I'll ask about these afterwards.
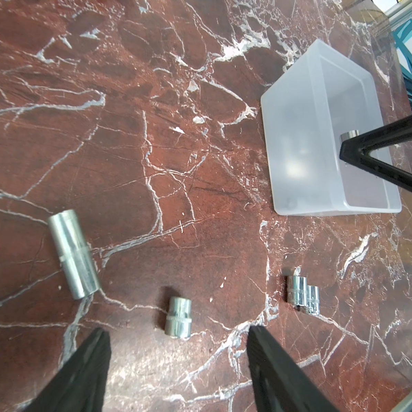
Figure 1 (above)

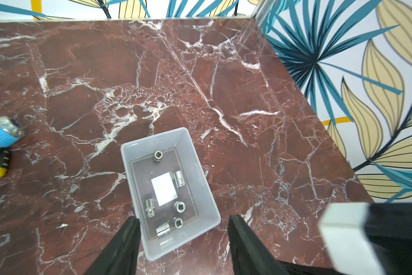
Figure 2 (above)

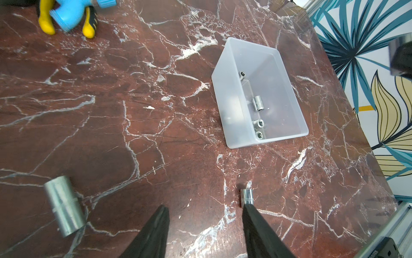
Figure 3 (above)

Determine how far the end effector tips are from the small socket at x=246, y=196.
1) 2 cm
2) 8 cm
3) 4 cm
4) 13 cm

4

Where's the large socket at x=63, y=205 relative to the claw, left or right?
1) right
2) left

2

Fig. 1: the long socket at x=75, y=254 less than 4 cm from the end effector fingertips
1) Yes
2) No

2

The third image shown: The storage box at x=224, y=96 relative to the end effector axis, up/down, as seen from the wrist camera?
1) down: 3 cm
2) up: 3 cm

2

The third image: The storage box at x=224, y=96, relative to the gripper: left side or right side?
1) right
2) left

1

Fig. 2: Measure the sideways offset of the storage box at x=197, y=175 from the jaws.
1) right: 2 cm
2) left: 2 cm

1

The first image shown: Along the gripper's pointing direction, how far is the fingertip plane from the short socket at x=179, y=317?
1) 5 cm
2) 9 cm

1

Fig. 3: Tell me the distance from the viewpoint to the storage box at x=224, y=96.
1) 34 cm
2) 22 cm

2

